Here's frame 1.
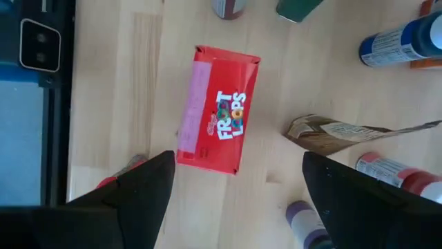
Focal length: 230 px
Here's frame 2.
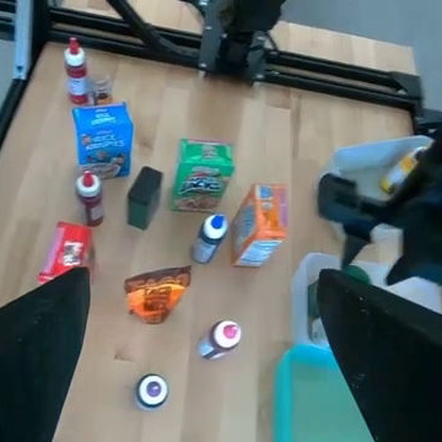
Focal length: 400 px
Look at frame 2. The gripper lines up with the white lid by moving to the left.
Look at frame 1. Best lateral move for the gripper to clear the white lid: left.
